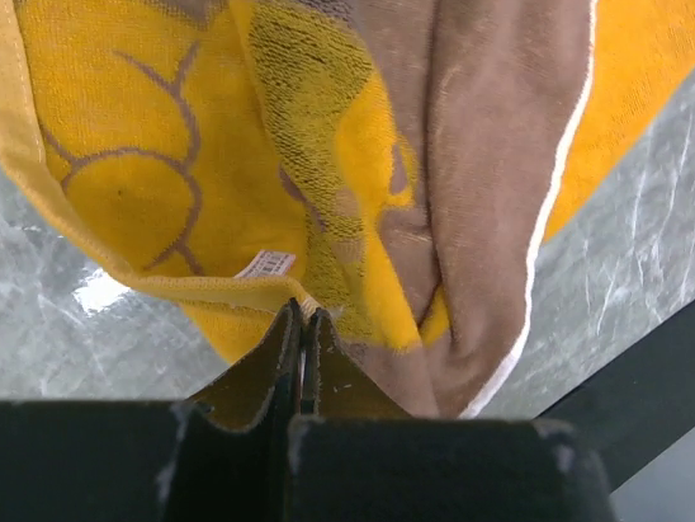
### How much further away from here is the spot at pixel (663,474) than the spot at pixel (477,53)?
0.205m.

### What's the camera depth reading for the spot at pixel (12,346)?
The spot at pixel (12,346) sits about 0.194m away.

### What is the Euclidean distance between the spot at pixel (102,106) and the spot at pixel (91,94)?
It comes to 0.005m.

